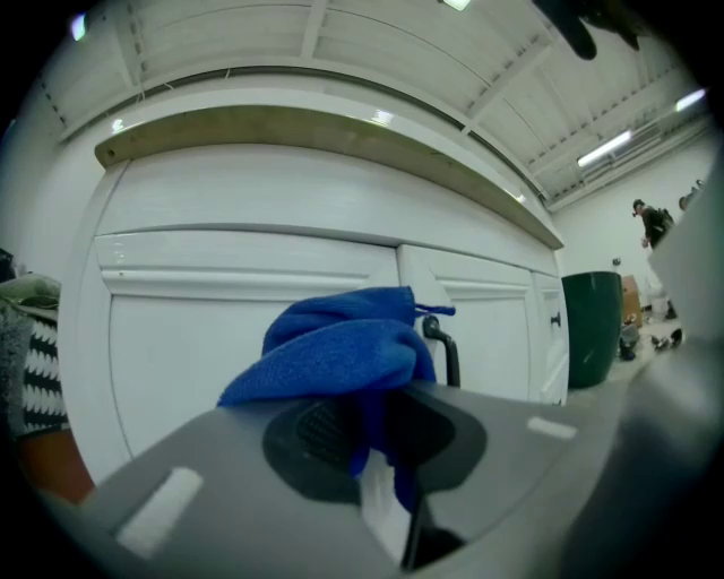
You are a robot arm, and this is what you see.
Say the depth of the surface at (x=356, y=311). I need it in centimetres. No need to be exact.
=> 9 cm
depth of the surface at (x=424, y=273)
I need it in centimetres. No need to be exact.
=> 14 cm
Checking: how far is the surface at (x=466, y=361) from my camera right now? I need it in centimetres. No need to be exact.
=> 15 cm
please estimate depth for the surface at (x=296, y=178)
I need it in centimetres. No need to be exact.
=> 12 cm
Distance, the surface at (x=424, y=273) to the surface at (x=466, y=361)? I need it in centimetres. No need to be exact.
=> 10 cm
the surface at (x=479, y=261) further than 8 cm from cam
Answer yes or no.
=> yes
